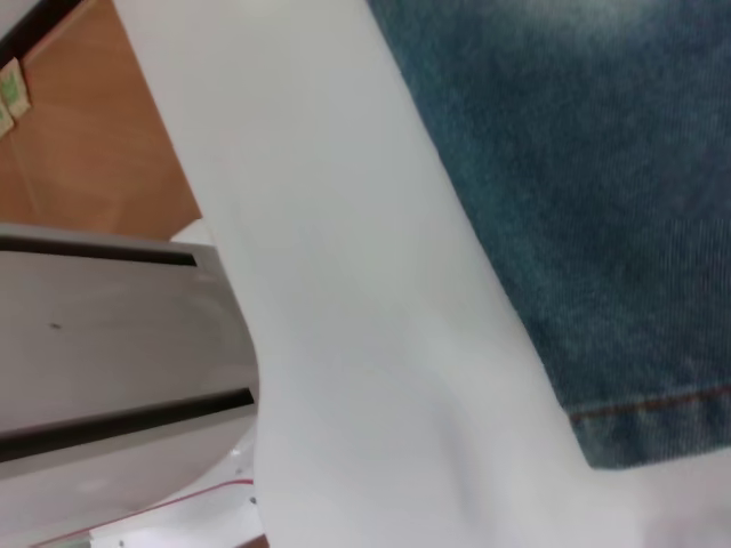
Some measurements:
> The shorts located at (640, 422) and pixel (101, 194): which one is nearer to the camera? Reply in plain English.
Going with the shorts located at (640, 422).
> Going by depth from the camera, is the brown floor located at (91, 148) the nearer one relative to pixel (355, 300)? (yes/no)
no
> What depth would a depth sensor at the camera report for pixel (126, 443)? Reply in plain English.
The depth is 19.7 inches.
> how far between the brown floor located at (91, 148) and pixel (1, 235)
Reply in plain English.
33.9 inches
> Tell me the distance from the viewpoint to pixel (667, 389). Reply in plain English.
Approximately 7.7 inches.
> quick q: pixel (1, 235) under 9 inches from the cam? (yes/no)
no
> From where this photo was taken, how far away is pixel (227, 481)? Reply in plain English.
Estimated at 29.4 inches.
